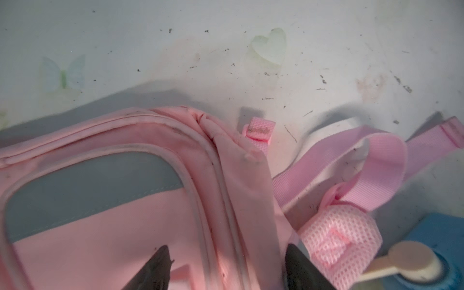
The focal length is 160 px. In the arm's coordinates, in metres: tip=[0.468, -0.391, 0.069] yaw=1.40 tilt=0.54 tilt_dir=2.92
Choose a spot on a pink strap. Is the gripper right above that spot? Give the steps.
Pink strap: at (257, 131)
Where the gripper would land: (224, 247)
Offset right in the image ≈ 0.029 m
Offset up in the image ≈ 0.076 m
Image right, in the arm's axes = (cos(yaw), sin(yaw)) = (cos(1.40), sin(1.40)) = (0.170, 0.985)
Image up, in the arm's axes = (-sin(yaw), cos(yaw)) = (-0.985, 0.170)
Move = offset right × image right + offset up × image up = 0.029 × (0.170, 0.985) + 0.076 × (-0.985, 0.170) = (-0.070, 0.041) m
New position = tip + move = (0.468, -0.391) + (-0.070, 0.041) = (0.398, -0.350) m
Length of the move = √((-0.070)² + 0.041²) = 0.081 m
Lined up (within 0.02 m)? 0.081 ≥ 0.02, so no
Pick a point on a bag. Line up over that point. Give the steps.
Bag: at (137, 180)
Where the gripper would land: (224, 247)
Offset right in the image ≈ -0.064 m
Offset up in the image ≈ 0.038 m
Image right, in the arm's axes = (cos(yaw), sin(yaw)) = (cos(1.40), sin(1.40)) = (0.170, 0.985)
Image up, in the arm's axes = (-sin(yaw), cos(yaw)) = (-0.985, 0.170)
Move = offset right × image right + offset up × image up = -0.064 × (0.170, 0.985) + 0.038 × (-0.985, 0.170) = (-0.048, -0.057) m
New position = tip + move = (0.468, -0.391) + (-0.048, -0.057) = (0.420, -0.448) m
Length of the move = √((-0.048)² + (-0.057)²) = 0.075 m
Lined up to begin with (within 0.02 m)? 0.075 ≥ 0.02, so no
